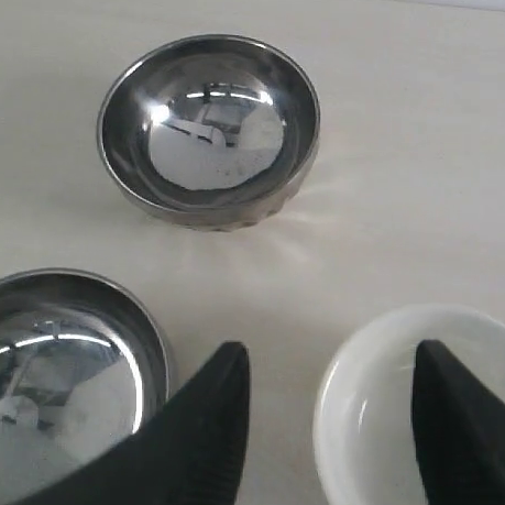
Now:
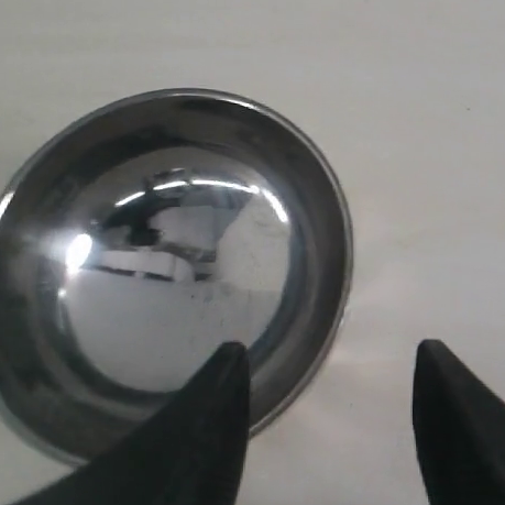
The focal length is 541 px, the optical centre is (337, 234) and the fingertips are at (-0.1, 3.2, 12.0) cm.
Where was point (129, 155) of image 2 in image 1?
[198, 68]
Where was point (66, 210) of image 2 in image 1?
[159, 91]
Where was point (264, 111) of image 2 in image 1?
[280, 55]
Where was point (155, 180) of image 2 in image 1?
[209, 88]
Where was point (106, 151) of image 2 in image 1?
[187, 62]
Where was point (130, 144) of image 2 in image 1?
[200, 62]
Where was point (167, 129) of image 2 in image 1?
[221, 58]
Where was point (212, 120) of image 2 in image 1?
[248, 57]
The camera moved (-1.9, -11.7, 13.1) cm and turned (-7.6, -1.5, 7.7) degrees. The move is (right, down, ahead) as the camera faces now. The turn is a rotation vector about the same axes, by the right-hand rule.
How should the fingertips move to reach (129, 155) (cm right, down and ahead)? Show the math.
Same point in image 1: (198, 68)
Lens distortion: small
Corrected for the turn = (198, 68) rotated by (7.6, 1.5, -7.7) degrees = (180, 8)
Parallax in y = 8 - 155 = -147 px
Pixels from centre = 8 - 234 = -226 px
Depth = (focal length * move down - pixels from centre * move ahead) / parallax = (541 * (-11.7) - (-226) * 13.1) / (-147) = (-6329.7 - (-2960.6)) / (-147) = -3369.1 / (-147) = 22.9 cm
Right of the camera = (x - centre x) * depth / focal length = (129 - 337) * 22.9 / 541 = -8.8 cm
Down from the camera = (y - centre y) * depth / focal length = (155 - 234) * 22.9 / 541 = -3.3 cm
From the fingertips = (right, down, depth) - fingertips = (-8.8, -3.3, 22.9) - (-0.1, 3.2, 12.0) = (-8.7, -6.5, 10.9) cm
Between the fingers? no
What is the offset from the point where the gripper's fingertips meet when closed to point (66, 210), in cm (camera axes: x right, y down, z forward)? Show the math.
Same point in image 1: (159, 91)
Lens distortion: small
Corrected for the turn = (159, 91) rotated by (7.6, 1.5, -7.7) degrees = (144, 38)
Parallax in y = 38 - 210 = -172 px
Pixels from centre = 38 - 234 = -196 px
Depth = (focal length * move down - pixels from centre * move ahead) / parallax = (541 * (-11.7) - (-196) * 13.1) / (-172) = (-6329.7 - (-2567.6)) / (-172) = -3762.1 / (-172) = 21.9 cm
Right of the camera: about -10.8 cm
Down from the camera: about -1.0 cm
From the fingertips = (right, down, depth) - fingertips = (-10.8, -1.0, 21.9) - (-0.1, 3.2, 12.0) = (-10.7, -4.2, 9.9) cm
Between the fingers? no
